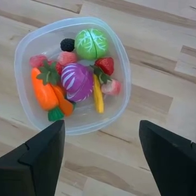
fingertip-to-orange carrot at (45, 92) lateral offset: 3.1 in to the left
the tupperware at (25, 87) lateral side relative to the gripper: left
